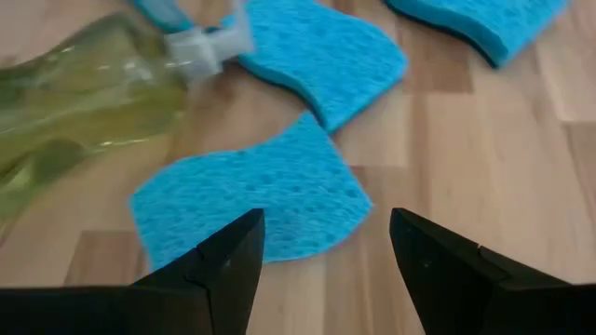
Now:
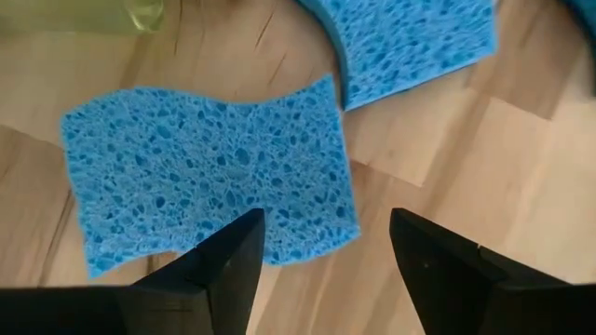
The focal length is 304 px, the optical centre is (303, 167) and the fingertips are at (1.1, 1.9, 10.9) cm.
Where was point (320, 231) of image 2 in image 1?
[342, 213]
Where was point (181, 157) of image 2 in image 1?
[221, 195]
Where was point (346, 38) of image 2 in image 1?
[309, 86]
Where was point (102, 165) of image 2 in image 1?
[164, 221]
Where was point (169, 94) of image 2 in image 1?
[202, 157]
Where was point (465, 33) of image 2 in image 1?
[385, 60]
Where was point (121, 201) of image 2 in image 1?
[183, 243]
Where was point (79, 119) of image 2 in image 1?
[142, 194]
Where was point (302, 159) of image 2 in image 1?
[309, 167]
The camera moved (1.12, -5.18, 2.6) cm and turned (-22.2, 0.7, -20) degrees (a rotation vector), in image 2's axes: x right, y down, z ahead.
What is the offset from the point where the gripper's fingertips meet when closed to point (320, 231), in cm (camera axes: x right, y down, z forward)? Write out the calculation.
Match in image 1: (342, 213)
Lens distortion: small
Without the rotation = (342, 213) rotated by (22.2, -0.7, 20) degrees = (341, 106)
Parallax in y = 106 − 231 = -125 px
Pixels from centre = 106 − 167 = -61 px
Depth = (focal length × move down − pixels from centre × move ahead) / parallax = (304 × (-5.18) − (-61) × 2.6) / (-125) = (-1574.72 − (-158.6)) / (-125) = -1416.12 / (-125) = 11.3 cm
Right of the camera = (x − centre x) × depth / focal length = (320 − 303) × 11.3 / 304 = 0.6 cm
Down from the camera = (y − centre y) × depth / focal length = (231 − 167) × 11.3 / 304 = 2.4 cm
From the fingertips = (right, down, depth) − fingertips = (0.6, 2.4, 11.3) − (1.1, 1.9, 10.9) = (-0.5, 0.5, 0.4) cm
Would the fingertips close on that exact spot? yes
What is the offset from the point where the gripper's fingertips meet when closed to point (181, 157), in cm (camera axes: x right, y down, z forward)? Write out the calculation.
Match in image 1: (221, 195)
Lens distortion: small
Without the rotation = (221, 195) rotated by (22.2, -0.7, 20) degrees = (229, 43)
Parallax in y = 43 − 157 = -114 px
Pixels from centre = 43 − 167 = -124 px
Depth = (focal length × move down − pixels from centre × move ahead) / parallax = (304 × (-5.18) − (-124) × 2.6) / (-114) = (-1574.72 − (-322.4)) / (-114) = -1252.32 / (-114) = 11.0 cm
Right of the camera = (x − centre x) × depth / focal length = (181 − 303) × 11.0 / 304 = -4.4 cm
Down from the camera = (y − centre y) × depth / focal length = (157 − 167) × 11.0 / 304 = -0.4 cm
From the fingertips = (right, down, depth) − fingertips = (-4.4, -0.4, 11.0) − (1.1, 1.9, 10.9) = (-5.5, -2.3, 0.1) cm
Would the fingertips close on that exact spot? no
